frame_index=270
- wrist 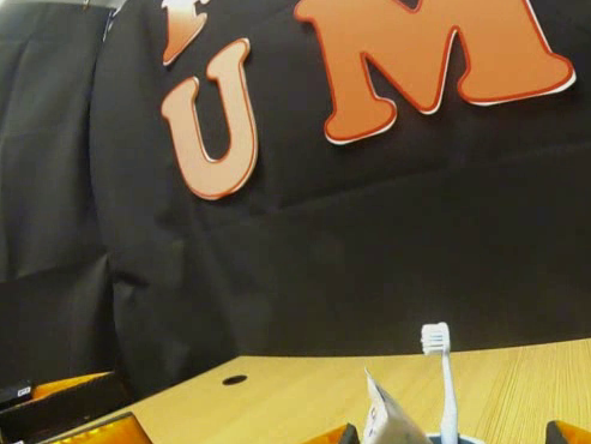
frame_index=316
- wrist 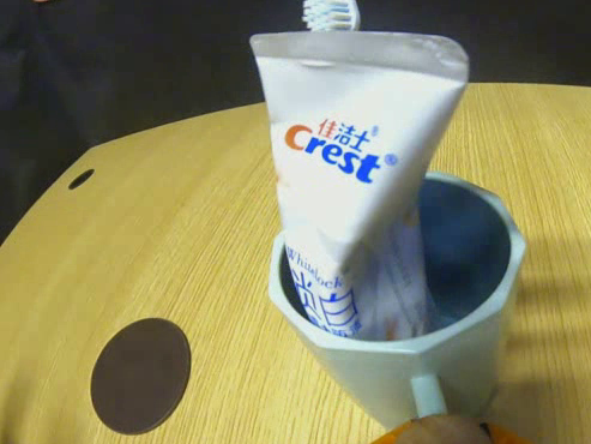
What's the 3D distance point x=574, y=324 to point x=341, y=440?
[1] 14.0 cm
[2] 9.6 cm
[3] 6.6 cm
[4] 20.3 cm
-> [1]
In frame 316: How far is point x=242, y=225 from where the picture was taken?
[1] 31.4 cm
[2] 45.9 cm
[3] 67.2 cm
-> [1]
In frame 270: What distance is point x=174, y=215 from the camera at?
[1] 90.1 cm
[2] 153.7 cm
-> [1]
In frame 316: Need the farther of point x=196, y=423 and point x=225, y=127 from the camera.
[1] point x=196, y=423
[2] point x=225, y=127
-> [2]
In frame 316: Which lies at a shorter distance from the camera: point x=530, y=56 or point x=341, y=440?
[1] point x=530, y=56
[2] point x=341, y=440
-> [2]
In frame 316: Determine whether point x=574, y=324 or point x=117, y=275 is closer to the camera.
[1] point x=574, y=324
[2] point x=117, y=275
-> [1]
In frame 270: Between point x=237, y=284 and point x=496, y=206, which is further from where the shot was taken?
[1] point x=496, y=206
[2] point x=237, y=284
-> [2]
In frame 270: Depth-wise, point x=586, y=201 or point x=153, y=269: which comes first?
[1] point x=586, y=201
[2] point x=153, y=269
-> [1]
